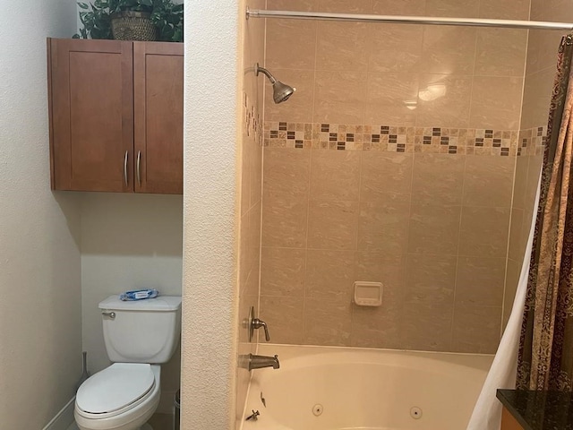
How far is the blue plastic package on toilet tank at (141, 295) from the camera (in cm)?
251.0
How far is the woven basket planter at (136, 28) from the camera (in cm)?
220.1
